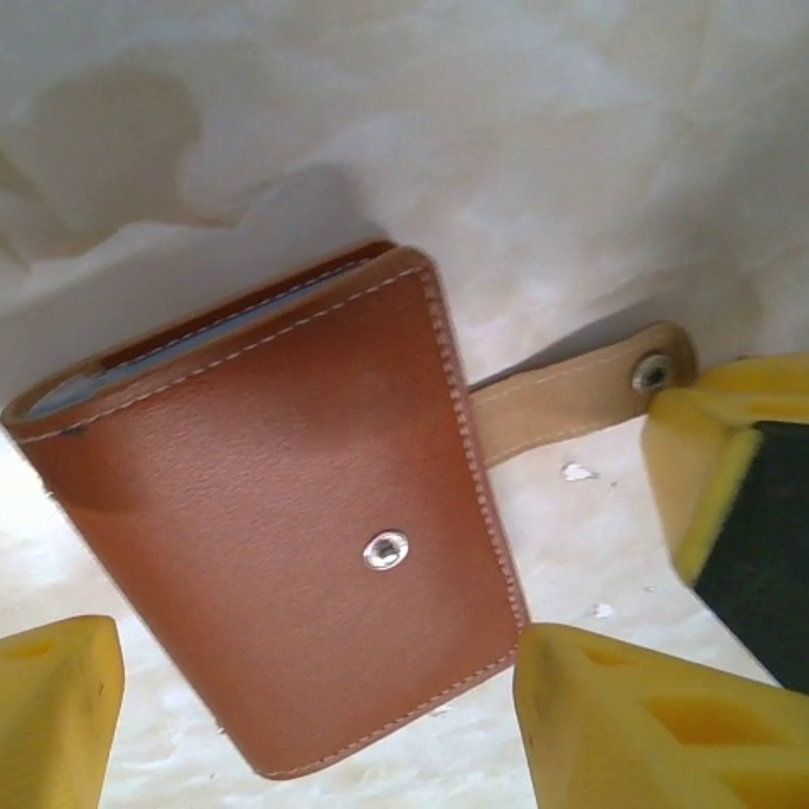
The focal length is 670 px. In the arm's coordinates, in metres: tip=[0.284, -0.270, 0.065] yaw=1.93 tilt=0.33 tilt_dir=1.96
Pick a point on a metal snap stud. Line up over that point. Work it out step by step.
Metal snap stud: pixel (386, 548)
Going straight down, the gripper lands at: (267, 534)
Gap right in the picture ~ 0.023 m
Gap up in the picture ~ -0.008 m
Picture right, in the arm's axes = (cos(yaw), sin(yaw)) = (cos(1.93), sin(1.93)) = (-0.352, 0.936)
Picture up, in the arm's axes = (-sin(yaw), cos(yaw)) = (-0.936, -0.352)
Move = gap right * picture right + gap up * picture up = 0.023 * (-0.352, 0.936) + (-0.008) * (-0.936, -0.352) = (-0.001, 0.024) m
Goal = tip + move = (0.284, -0.270) + (-0.001, 0.024) = (0.283, -0.246) m
Distance to move = sqrt((-0.001)**2 + 0.024**2) = 0.024 m
Lined up before the move (within 0.02 m)? 0.024 >= 0.02, so no
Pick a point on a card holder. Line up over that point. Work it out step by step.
Card holder: pixel (267, 464)
Going straight down, the gripper lands at: (267, 534)
Gap right in the picture ~ 0.000 m
Gap up in the picture ~ 0.015 m
Picture right, in the arm's axes = (cos(yaw), sin(yaw)) = (cos(1.93), sin(1.93)) = (-0.352, 0.936)
Picture up, in the arm's axes = (-sin(yaw), cos(yaw)) = (-0.936, -0.352)
Move = gap right * picture right + gap up * picture up = 0.000 * (-0.352, 0.936) + 0.015 * (-0.936, -0.352) = (-0.014, -0.005) m
Goal = tip + move = (0.284, -0.270) + (-0.014, -0.005) = (0.270, -0.275) m
Distance to move = sqrt((-0.014)**2 + (-0.005)**2) = 0.015 m
Lined up before the move (within 0.02 m)? 0.015 < 0.02, so yes
